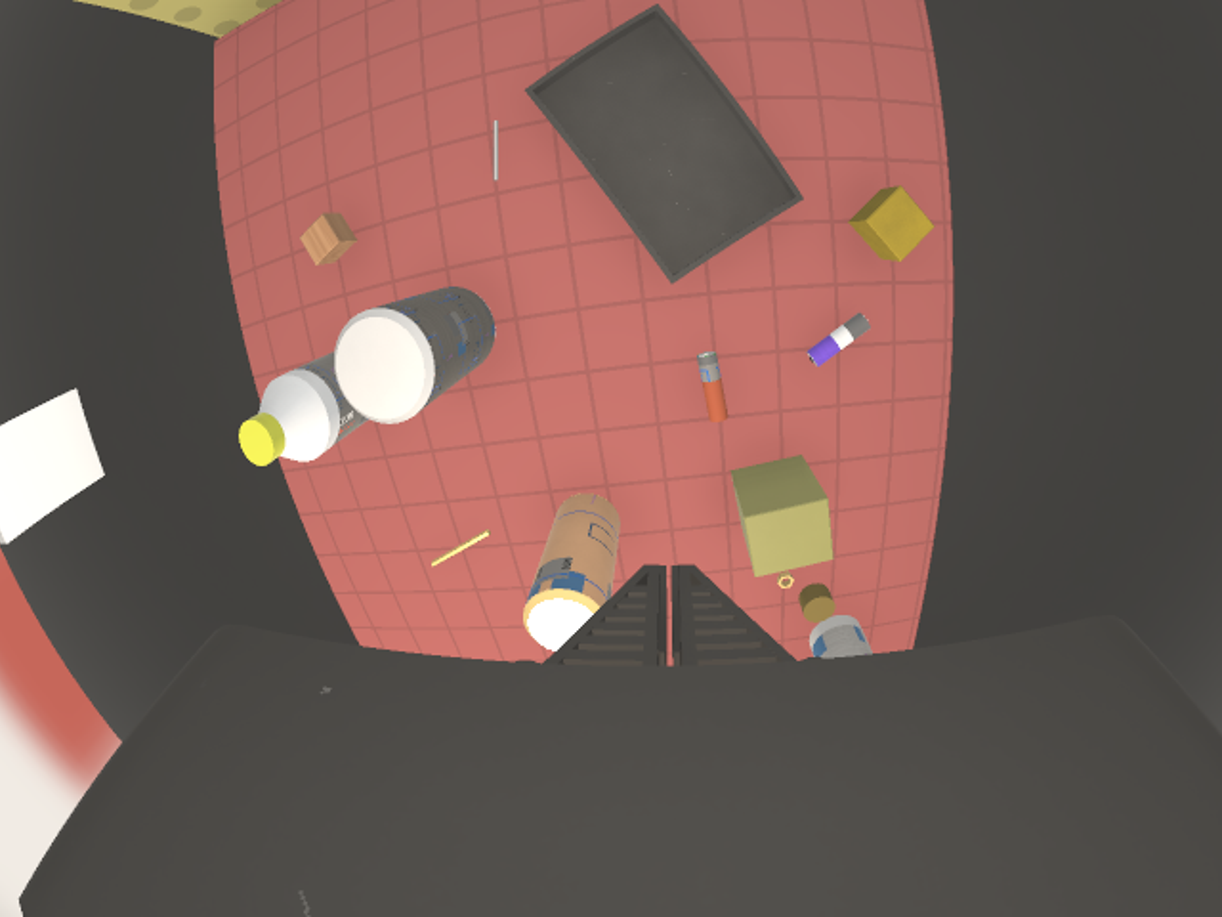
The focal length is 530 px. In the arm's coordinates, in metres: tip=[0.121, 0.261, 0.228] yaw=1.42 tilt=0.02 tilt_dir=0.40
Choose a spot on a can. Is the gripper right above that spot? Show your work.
Can: pixel (573, 570)
Going straight down, the gripper lands at: (663, 338)
Error right in the picture ≈ -0.057 m
Error up in the picture ≈ -0.121 m
Picture right, in the arm's axes = (cos(yaw), sin(yaw)) = (cos(1.42), sin(1.42)) = (0.150, 0.989)
Picture up, in the arm's axes = (-sin(yaw), cos(yaw)) = (-0.989, 0.150)
Move = error right · picture right + error up · picture up = -0.057 · (0.150, 0.989) + (-0.121) · (-0.989, 0.150) = (0.111, -0.075) m
New position = tip + move = (0.121, 0.261) + (0.111, -0.075) = (0.232, 0.186) m
Length of the move = √(0.111² + (-0.075)²) = 0.134 m
Lined up (within 0.02 m)? 0.134 ≥ 0.02, so no
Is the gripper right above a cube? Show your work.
Cube: pixel (892, 224)
Going straight down, the gripper lands at: (663, 338)
Error right in the picture ≈ 0.154 m
Error up in the picture ≈ 0.088 m
Picture right, in the arm's axes = (cos(yaw), sin(yaw)) = (cos(1.42), sin(1.42)) = (0.150, 0.989)
Picture up, in the arm's axes = (-sin(yaw), cos(yaw)) = (-0.989, 0.150)
Move = error right · picture right + error up · picture up = 0.154 · (0.150, 0.989) + 0.088 · (-0.989, 0.150) = (-0.064, 0.166) m
New position = tip + move = (0.121, 0.261) + (-0.064, 0.166) = (0.057, 0.427) m
Length of the move = √((-0.064)² + 0.166²) = 0.178 m
Lined up (within 0.02 m)? 0.178 ≥ 0.02, so no
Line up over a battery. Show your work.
Battery: pixel (713, 386)
Going straight down, the gripper lands at: (663, 338)
Error right in the picture ≈ 0.035 m
Error up in the picture ≈ -0.033 m
Picture right, in the arm's axes = (cos(yaw), sin(yaw)) = (cos(1.42), sin(1.42)) = (0.150, 0.989)
Picture up, in the arm's axes = (-sin(yaw), cos(yaw)) = (-0.989, 0.150)
Move = error right · picture right + error up · picture up = 0.035 · (0.150, 0.989) + (-0.033) · (-0.989, 0.150) = (0.038, 0.030) m
New position = tip + move = (0.121, 0.261) + (0.038, 0.030) = (0.159, 0.291) m
Length of the move = √(0.038² + 0.030²) = 0.048 m
Already lined up (within 0.02 m)? 0.048 ≥ 0.02, so no
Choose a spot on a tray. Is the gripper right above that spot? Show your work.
Tray: pixel (665, 142)
Going straight down, the gripper lands at: (663, 338)
Error right in the picture ≈ 0.004 m
Error up in the picture ≈ 0.141 m
Picture right, in the arm's axes = (cos(yaw), sin(yaw)) = (cos(1.42), sin(1.42)) = (0.150, 0.989)
Picture up, in the arm's axes = (-sin(yaw), cos(yaw)) = (-0.989, 0.150)
Move = error right · picture right + error up · picture up = 0.004 · (0.150, 0.989) + 0.141 · (-0.989, 0.150) = (-0.139, 0.025) m
New position = tip + move = (0.121, 0.261) + (-0.139, 0.025) = (-0.018, 0.286) m
Length of the move = √((-0.139)² + 0.025²) = 0.141 m
Lined up (within 0.02 m)? 0.141 ≥ 0.02, so no
